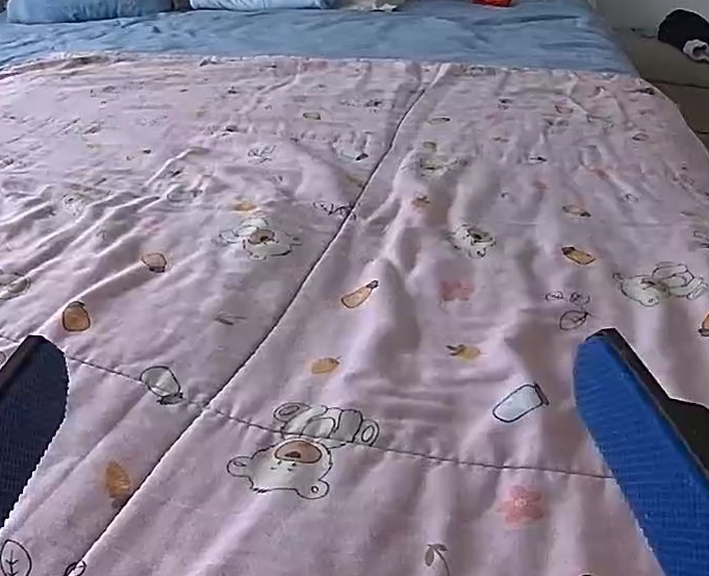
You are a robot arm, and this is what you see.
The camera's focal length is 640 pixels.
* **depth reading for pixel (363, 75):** 30.4 inches
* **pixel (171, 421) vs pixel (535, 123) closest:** Pixel (171, 421)
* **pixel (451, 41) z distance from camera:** 42.7 inches
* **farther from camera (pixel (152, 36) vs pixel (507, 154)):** Pixel (152, 36)
